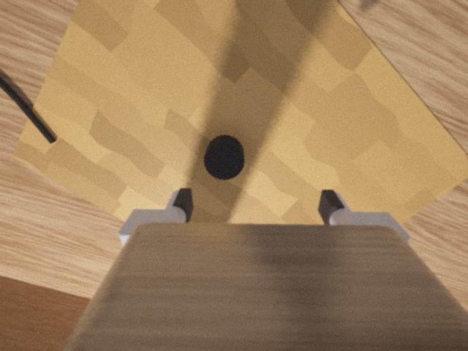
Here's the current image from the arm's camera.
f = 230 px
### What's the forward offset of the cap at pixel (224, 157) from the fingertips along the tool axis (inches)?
It's 3.4 inches.

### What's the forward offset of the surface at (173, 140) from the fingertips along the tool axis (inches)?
It's 4.4 inches.

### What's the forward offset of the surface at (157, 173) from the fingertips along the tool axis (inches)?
It's 4.3 inches.

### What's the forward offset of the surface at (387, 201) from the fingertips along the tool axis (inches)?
It's 4.4 inches.

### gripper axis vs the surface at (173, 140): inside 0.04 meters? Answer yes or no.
No

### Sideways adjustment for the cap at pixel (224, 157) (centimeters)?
My estimate is 2.5 centimeters left.

